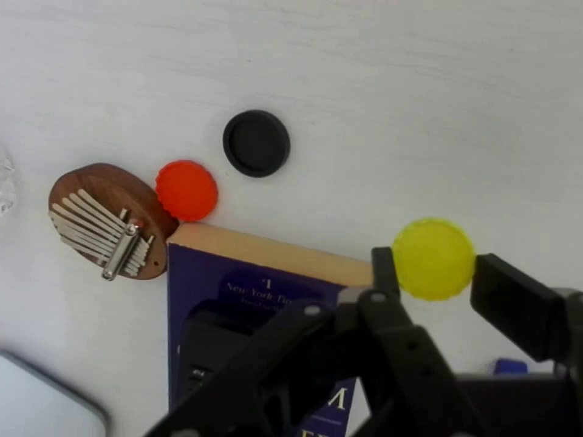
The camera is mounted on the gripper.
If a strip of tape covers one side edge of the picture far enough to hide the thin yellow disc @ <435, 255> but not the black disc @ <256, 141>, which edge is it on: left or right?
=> right
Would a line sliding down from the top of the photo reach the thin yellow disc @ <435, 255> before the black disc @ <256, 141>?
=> no
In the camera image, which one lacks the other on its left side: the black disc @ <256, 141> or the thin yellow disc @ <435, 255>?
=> the black disc
